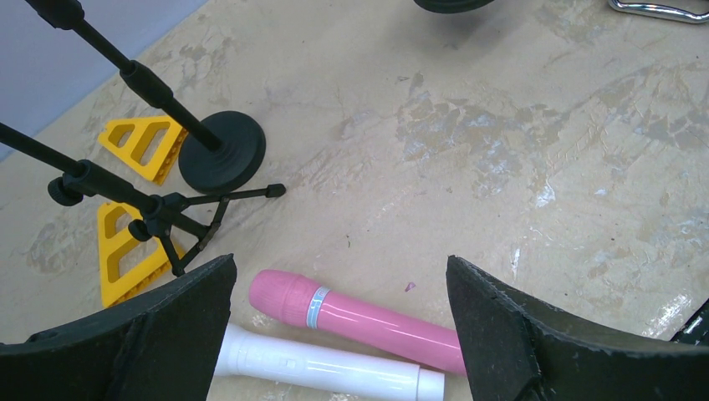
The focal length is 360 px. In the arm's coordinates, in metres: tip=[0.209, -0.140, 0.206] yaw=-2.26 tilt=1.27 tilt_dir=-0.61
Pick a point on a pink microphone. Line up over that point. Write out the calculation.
Pink microphone: at (287, 296)
Where the gripper would land: (398, 312)
Offset right in the image: about -0.094 m
Offset up in the image: about 0.015 m
Image right, in the arm's axes = (cos(yaw), sin(yaw)) = (cos(-2.26), sin(-2.26)) = (-0.636, -0.772)
Image up, in the arm's axes = (-sin(yaw), cos(yaw)) = (0.772, -0.636)
Move = offset right * image right + offset up * image up = -0.094 * (-0.636, -0.772) + 0.015 * (0.772, -0.636) = (0.071, 0.063) m
Goal = tip + move = (0.209, -0.140) + (0.071, 0.063) = (0.280, -0.077) m
Distance to move = sqrt(0.071^2 + 0.063^2) = 0.095 m
Lined up before the move (within 0.02 m)? 0.095 >= 0.02, so no
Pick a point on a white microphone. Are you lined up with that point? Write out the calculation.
White microphone: at (257, 355)
Where the gripper would land: (398, 312)
Offset right in the image: about -0.119 m
Offset up in the image: about -0.033 m
Image right, in the arm's axes = (cos(yaw), sin(yaw)) = (cos(-2.26), sin(-2.26)) = (-0.636, -0.772)
Image up, in the arm's axes = (-sin(yaw), cos(yaw)) = (0.772, -0.636)
Move = offset right * image right + offset up * image up = -0.119 * (-0.636, -0.772) + (-0.033) * (0.772, -0.636) = (0.050, 0.113) m
Goal = tip + move = (0.209, -0.140) + (0.050, 0.113) = (0.259, -0.027) m
Distance to move = sqrt(0.050^2 + 0.113^2) = 0.124 m
Lined up (within 0.02 m)? 0.124 >= 0.02, so no
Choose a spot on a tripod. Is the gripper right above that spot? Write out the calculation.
Tripod: at (87, 180)
Where the gripper would land: (398, 312)
Offset right in the image: about -0.196 m
Offset up in the image: about 0.077 m
Image right, in the arm's axes = (cos(yaw), sin(yaw)) = (cos(-2.26), sin(-2.26)) = (-0.636, -0.772)
Image up, in the arm's axes = (-sin(yaw), cos(yaw)) = (0.772, -0.636)
Move = offset right * image right + offset up * image up = -0.196 * (-0.636, -0.772) + 0.077 * (0.772, -0.636) = (0.184, 0.102) m
Goal = tip + move = (0.209, -0.140) + (0.184, 0.102) = (0.393, -0.038) m
Distance to move = sqrt(0.184^2 + 0.102^2) = 0.210 m
Lined up (within 0.02 m)? 0.210 >= 0.02, so no
